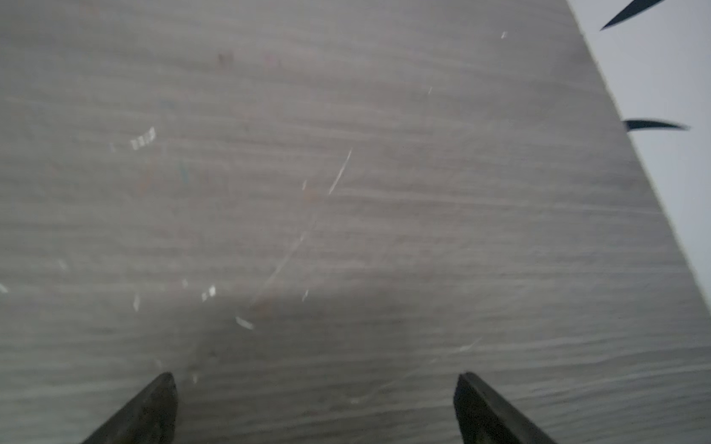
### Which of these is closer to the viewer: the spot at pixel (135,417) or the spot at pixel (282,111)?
The spot at pixel (135,417).

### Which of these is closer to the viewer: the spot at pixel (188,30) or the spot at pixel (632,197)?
The spot at pixel (188,30).

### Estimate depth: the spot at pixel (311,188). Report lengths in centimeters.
14.3 cm.

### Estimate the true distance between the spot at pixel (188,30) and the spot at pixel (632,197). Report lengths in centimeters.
31.3 cm.

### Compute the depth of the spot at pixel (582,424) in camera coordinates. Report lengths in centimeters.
14.9 cm.

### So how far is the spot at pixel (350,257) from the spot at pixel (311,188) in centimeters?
3.8 cm.

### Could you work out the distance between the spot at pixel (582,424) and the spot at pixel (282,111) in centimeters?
20.8 cm.

